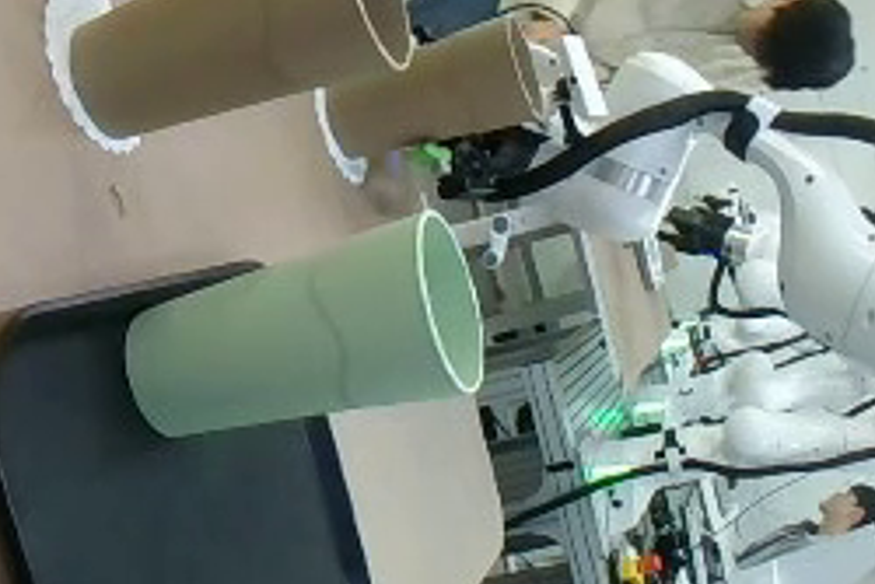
If this photo were flipped left-to-right, on which side would the brown cup at pixel <295, 12> appear, right or left?
1. right
2. left
1.
Suppose the image is mirrored top-to-bottom; is the brown cup at pixel <295, 12> then positioned higher in it than the mint cup at pixel <372, 323>?
1. yes
2. no
2.
